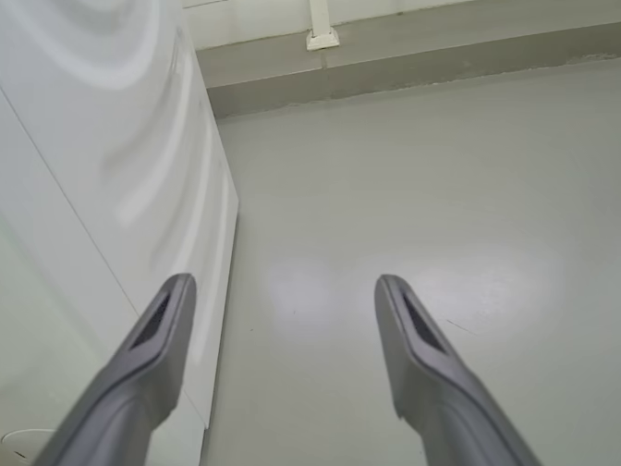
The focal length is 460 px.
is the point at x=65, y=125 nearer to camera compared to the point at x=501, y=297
yes

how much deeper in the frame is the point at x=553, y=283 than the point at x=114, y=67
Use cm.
around 22.3 cm

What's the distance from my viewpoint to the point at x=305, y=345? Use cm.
around 52.8 cm

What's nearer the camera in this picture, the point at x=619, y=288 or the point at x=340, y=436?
the point at x=340, y=436

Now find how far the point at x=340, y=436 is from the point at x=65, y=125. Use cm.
around 36.9 cm

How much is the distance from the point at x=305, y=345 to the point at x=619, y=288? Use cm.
around 35.2 cm

